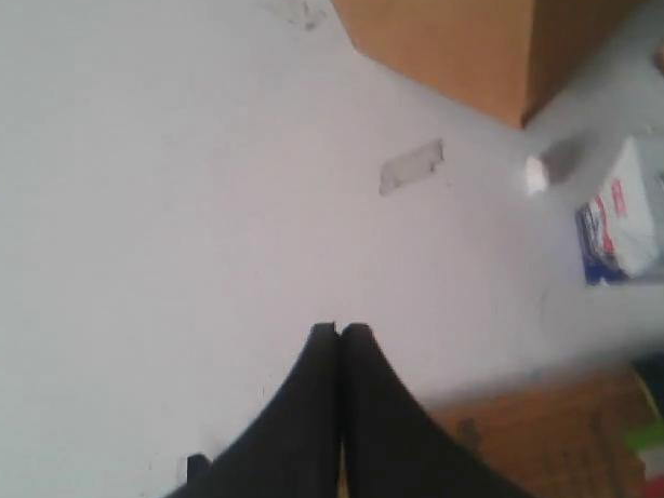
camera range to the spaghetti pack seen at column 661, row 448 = 10.5 inches.
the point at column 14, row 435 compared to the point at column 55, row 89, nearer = The point at column 14, row 435.
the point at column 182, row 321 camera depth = 14.4 inches.
